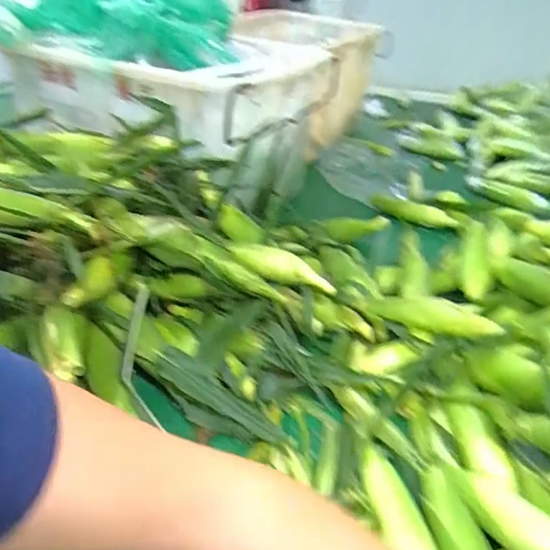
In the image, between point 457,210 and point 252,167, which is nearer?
point 252,167

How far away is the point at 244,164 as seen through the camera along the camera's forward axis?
2.817 feet

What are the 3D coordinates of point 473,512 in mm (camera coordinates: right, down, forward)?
(228, 273, 518)

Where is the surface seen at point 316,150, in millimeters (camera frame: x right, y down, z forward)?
(128, -383, 1391)

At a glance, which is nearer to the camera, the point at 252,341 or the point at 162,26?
the point at 252,341

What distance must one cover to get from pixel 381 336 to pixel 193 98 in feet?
1.743

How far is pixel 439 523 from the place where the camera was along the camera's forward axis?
522 millimetres

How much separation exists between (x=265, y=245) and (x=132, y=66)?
396mm

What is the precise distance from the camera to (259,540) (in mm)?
236

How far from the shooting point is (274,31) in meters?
1.543

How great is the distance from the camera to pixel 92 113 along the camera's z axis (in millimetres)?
900

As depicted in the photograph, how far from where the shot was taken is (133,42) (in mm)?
886

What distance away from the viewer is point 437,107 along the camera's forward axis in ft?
5.964

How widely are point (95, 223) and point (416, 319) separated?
0.500m

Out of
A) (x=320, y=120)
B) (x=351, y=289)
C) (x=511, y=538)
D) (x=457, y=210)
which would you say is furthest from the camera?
(x=320, y=120)

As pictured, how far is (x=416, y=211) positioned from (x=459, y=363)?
1.835 feet

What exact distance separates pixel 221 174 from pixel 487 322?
544 mm

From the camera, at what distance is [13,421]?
17.0 centimetres

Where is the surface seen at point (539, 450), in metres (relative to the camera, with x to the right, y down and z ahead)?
(0.324, 0.215, 0.552)

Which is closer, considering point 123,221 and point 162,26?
point 123,221

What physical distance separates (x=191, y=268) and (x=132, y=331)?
138mm

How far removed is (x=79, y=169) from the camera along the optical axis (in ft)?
2.244

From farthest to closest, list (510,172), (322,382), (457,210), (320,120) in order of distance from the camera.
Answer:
(320,120) > (510,172) > (457,210) > (322,382)
